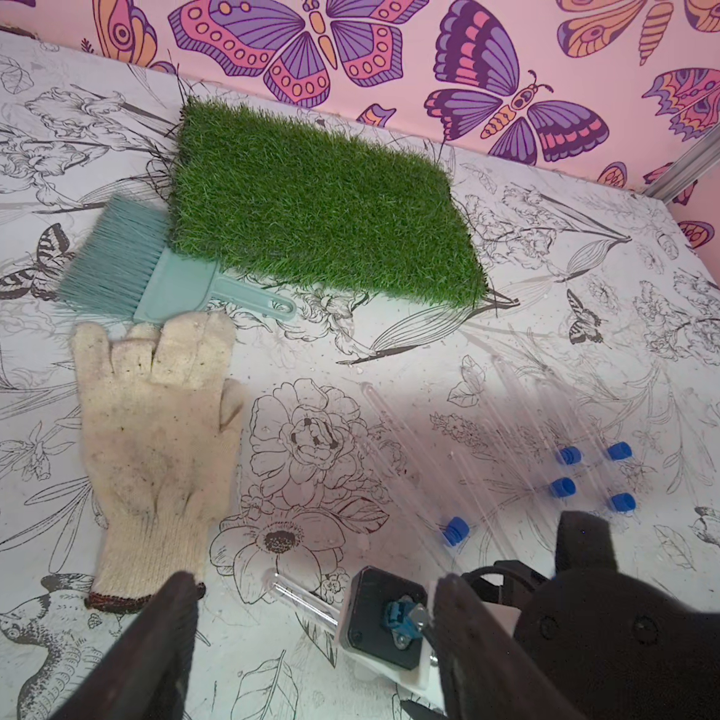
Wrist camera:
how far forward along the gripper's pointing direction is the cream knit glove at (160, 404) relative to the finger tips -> 20.2 cm more.
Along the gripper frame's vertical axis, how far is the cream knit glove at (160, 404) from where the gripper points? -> Go 7.8 cm down.
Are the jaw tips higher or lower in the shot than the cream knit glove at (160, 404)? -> In the shot, the jaw tips appear lower than the cream knit glove at (160, 404).
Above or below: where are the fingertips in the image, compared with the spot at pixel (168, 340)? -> In the image, the fingertips are below the spot at pixel (168, 340).
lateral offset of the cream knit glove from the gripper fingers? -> Roughly 11.9 cm left.
